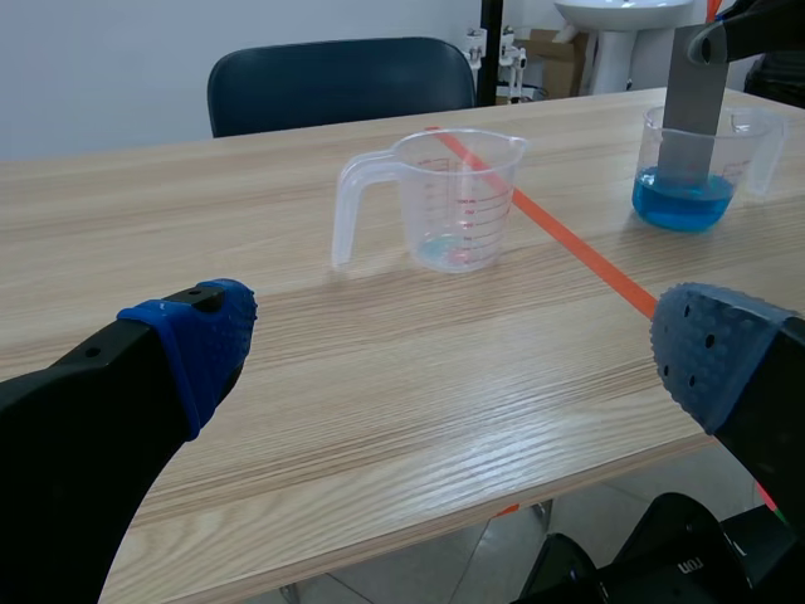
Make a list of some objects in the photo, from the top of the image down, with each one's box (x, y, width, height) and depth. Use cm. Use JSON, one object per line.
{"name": "grey metal strip", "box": [658, 24, 70, 160], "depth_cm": 36.4}
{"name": "brown cardboard box", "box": [514, 29, 73, 70], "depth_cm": 251.5}
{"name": "dark blue chair", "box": [208, 38, 267, 99], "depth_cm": 75.1}
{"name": "clear plastic measuring cup", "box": [633, 107, 153, 125], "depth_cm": 39.4}
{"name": "clear plastic measuring cup", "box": [332, 130, 195, 143], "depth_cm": 31.4}

